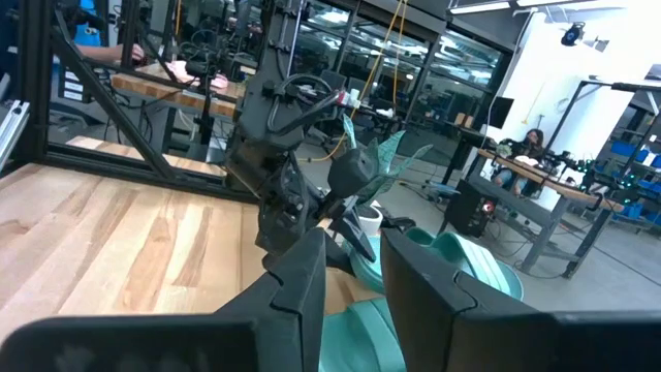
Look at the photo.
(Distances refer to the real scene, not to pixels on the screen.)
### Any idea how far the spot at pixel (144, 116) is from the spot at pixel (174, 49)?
around 57 centimeters

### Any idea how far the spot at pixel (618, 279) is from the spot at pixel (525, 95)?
around 289 centimeters

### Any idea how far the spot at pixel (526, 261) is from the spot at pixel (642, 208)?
around 351 centimeters

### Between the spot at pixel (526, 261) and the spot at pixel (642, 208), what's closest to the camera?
the spot at pixel (526, 261)

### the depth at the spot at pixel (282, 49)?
around 44 centimeters

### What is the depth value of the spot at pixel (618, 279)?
around 342 centimeters

